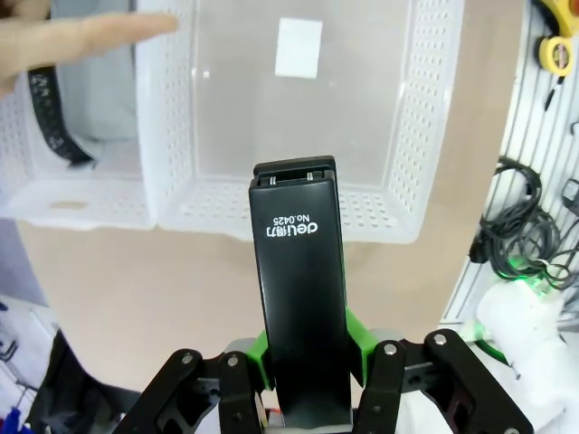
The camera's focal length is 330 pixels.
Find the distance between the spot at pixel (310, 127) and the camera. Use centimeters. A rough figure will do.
approx. 28 centimeters

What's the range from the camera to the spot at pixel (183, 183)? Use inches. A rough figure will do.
approx. 11 inches

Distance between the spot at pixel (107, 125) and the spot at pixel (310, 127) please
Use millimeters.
approx. 180 millimeters

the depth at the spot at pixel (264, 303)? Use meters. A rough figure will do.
approx. 0.11 meters

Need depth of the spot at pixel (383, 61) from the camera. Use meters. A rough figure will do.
approx. 0.25 meters

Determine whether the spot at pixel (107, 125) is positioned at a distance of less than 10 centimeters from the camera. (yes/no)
no

